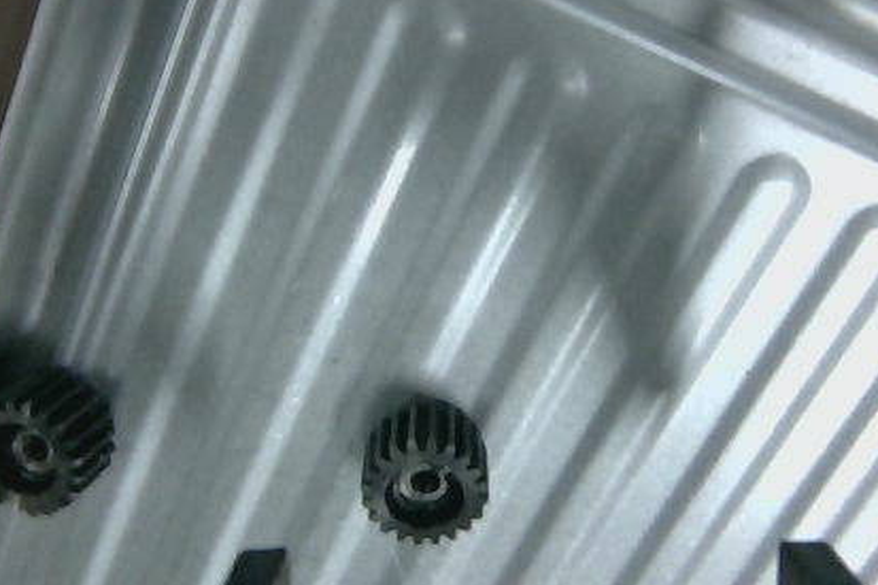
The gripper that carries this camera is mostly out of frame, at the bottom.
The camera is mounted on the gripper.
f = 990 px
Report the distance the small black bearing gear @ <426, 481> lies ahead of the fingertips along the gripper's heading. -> Approx. 0.3 in.
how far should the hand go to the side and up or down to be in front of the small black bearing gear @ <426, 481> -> 0.7 in left, 0.6 in up.
